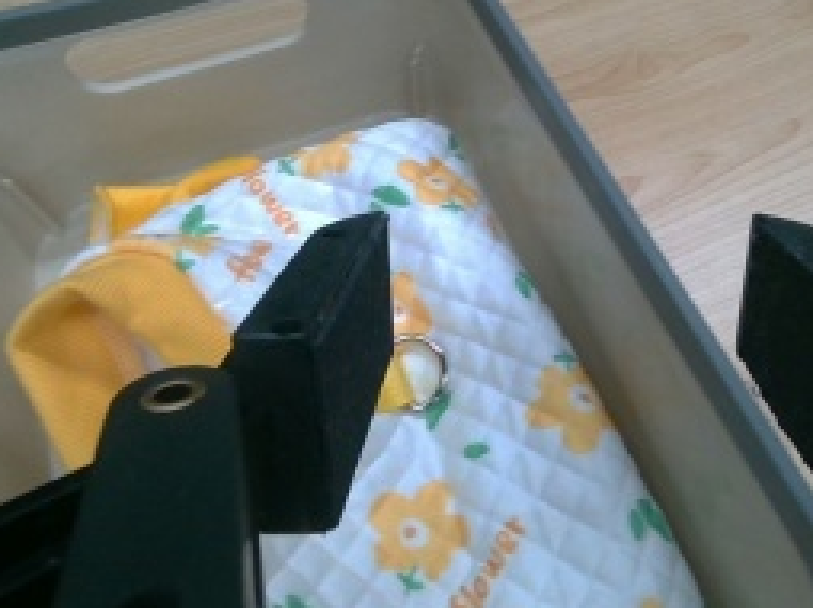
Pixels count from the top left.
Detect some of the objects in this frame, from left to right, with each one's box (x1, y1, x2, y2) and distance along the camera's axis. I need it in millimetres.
- yellow fabric strap: [6, 240, 413, 470], 195 mm
- yellow fabric strap: [90, 157, 262, 243], 252 mm
- metal ring: [141, 378, 205, 413], 84 mm

